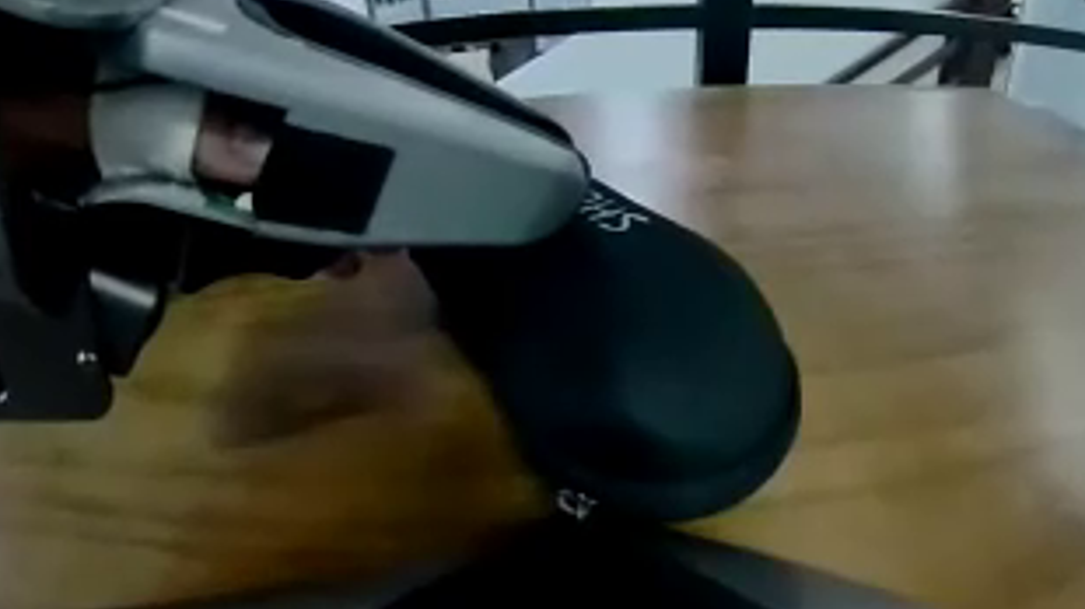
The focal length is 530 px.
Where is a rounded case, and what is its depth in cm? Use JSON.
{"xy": [624, 348], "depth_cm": 10.8}
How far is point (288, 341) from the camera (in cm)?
18.3
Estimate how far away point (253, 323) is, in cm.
19.3
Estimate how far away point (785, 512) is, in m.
0.118
